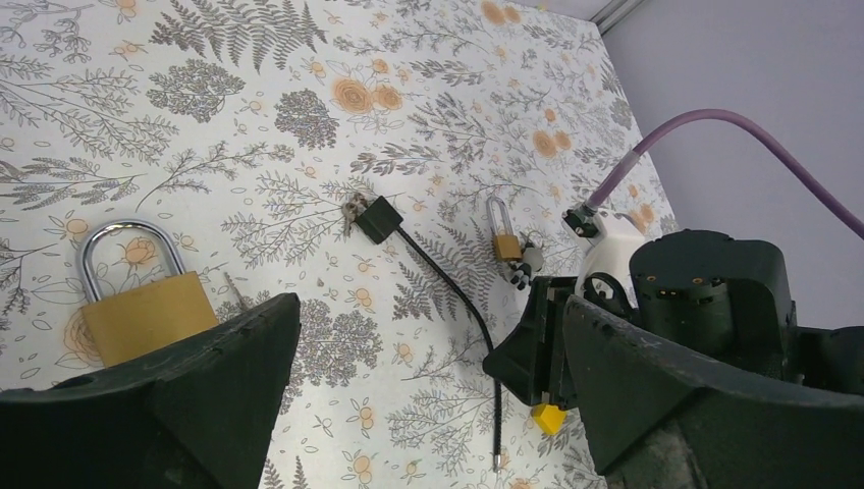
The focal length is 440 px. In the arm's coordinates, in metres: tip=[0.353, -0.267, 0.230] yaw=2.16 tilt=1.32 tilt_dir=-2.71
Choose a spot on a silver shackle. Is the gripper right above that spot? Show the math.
Silver shackle: pixel (118, 224)
Spot straight below the gripper: (278, 374)
Offset right in the picture ≈ -0.119 m
Offset up in the picture ≈ 0.089 m
Picture right, in the arm's axes = (cos(yaw), sin(yaw)) = (cos(2.16), sin(2.16)) = (-0.556, 0.831)
Picture up, in the arm's axes = (-sin(yaw), cos(yaw)) = (-0.831, -0.556)
Move = offset right × picture right + offset up × picture up = -0.119 × (-0.556, 0.831) + 0.089 × (-0.831, -0.556) = (-0.008, -0.148) m
New position = tip + move = (0.353, -0.267) + (-0.008, -0.148) = (0.345, -0.415) m
Distance to move = √((-0.008)² + (-0.148)²) = 0.148 m
Lined up (within 0.02 m)? 0.148 ≥ 0.02, so no
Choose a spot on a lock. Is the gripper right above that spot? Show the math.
Lock: pixel (154, 315)
Spot straight below the gripper: (278, 374)
Offset right in the picture ≈ -0.086 m
Offset up in the picture ≈ 0.028 m
Picture right, in the arm's axes = (cos(yaw), sin(yaw)) = (cos(2.16), sin(2.16)) = (-0.556, 0.831)
Picture up, in the arm's axes = (-sin(yaw), cos(yaw)) = (-0.831, -0.556)
Move = offset right × picture right + offset up × picture up = -0.086 × (-0.556, 0.831) + 0.028 × (-0.831, -0.556) = (0.025, -0.087) m
New position = tip + move = (0.353, -0.267) + (0.025, -0.087) = (0.378, -0.354) m
Distance to move = √(0.025² + (-0.087)²) = 0.091 m
Lined up (within 0.02 m)? 0.091 ≥ 0.02, so no
